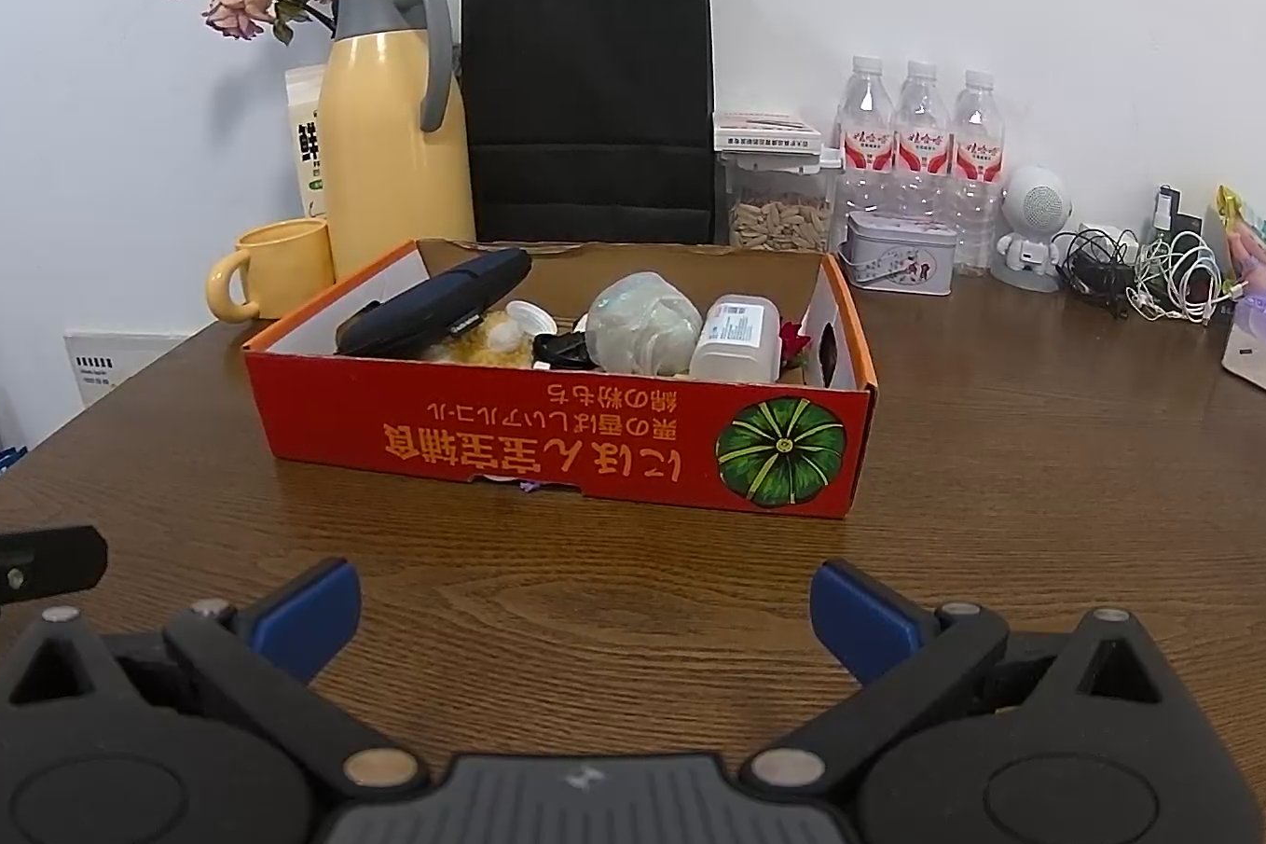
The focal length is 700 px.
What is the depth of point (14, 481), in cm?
36.6
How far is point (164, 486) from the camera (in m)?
0.363
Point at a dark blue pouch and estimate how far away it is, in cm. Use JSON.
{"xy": [438, 302], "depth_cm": 36.5}
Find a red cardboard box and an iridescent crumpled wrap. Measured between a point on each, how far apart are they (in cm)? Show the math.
Red cardboard box: at (494, 442), depth: about 34.1 cm
Iridescent crumpled wrap: at (643, 321), depth: about 36.3 cm
Difference across the image: about 9.8 cm
Depth difference = 36.3 - 34.1 = 2.2 cm
Straight-line distance = sqrt(difference across the image^2 + depth difference^2) = sqrt(9.8^2 + 2.2^2) = 10.0 cm
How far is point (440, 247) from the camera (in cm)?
54.4
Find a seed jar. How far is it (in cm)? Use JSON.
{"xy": [778, 195], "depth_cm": 62.0}
